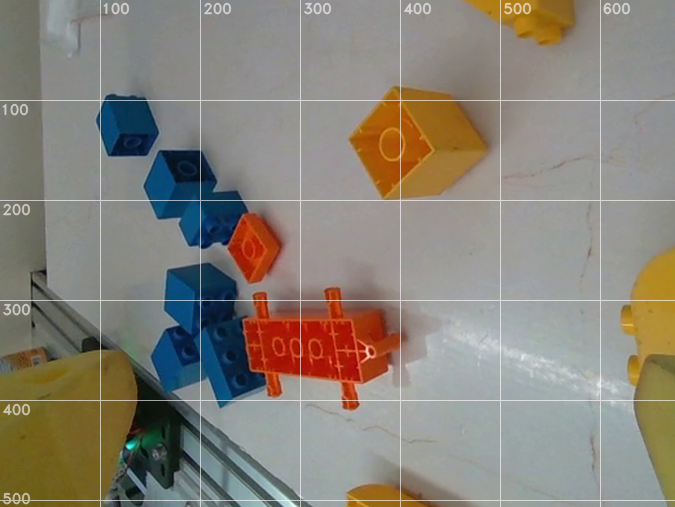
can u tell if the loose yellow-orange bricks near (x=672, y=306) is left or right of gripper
Right
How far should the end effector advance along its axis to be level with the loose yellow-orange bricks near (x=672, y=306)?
Approx. 46 mm
